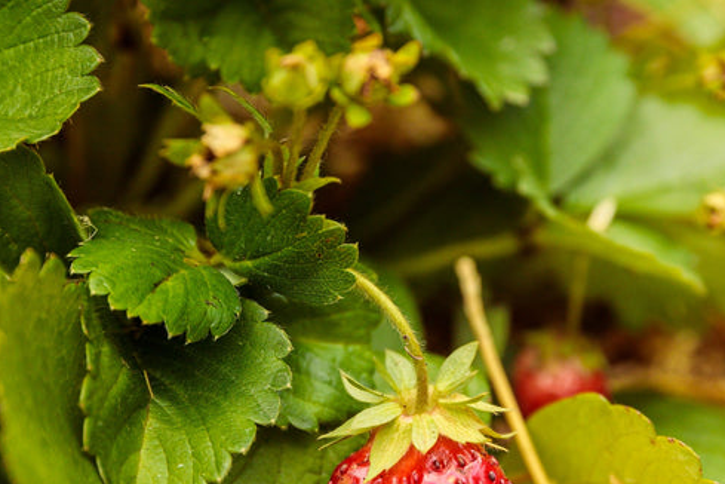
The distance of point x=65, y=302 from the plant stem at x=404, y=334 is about 5.0 centimetres.
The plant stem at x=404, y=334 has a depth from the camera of 25.5 centimetres.
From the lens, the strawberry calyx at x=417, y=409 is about 26.2 centimetres away.
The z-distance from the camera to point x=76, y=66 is 26.1 centimetres.
